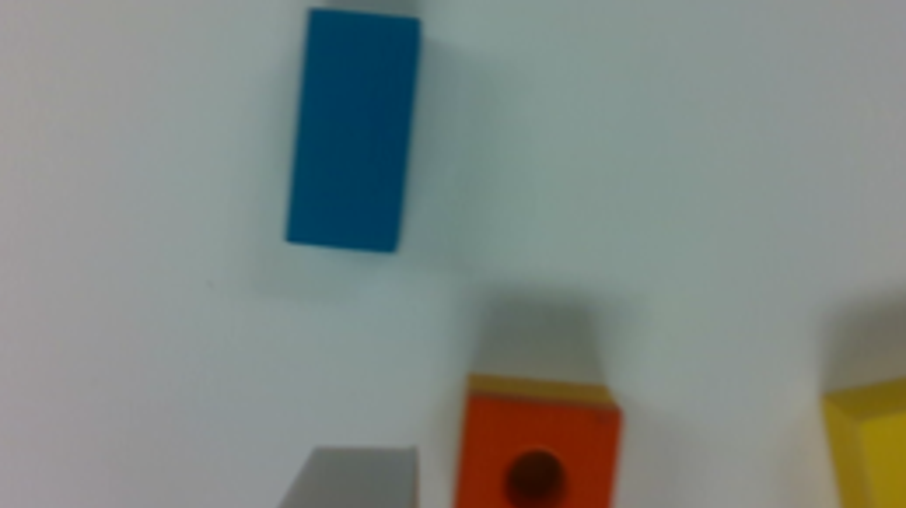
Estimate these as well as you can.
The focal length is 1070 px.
the small blue block at pixel 362,57 width across (millimetres): 27
the small blue block at pixel 362,57 longest visible dimension (millimetres): 59
depth reading for the small blue block at pixel 362,57 (millimetres): 270
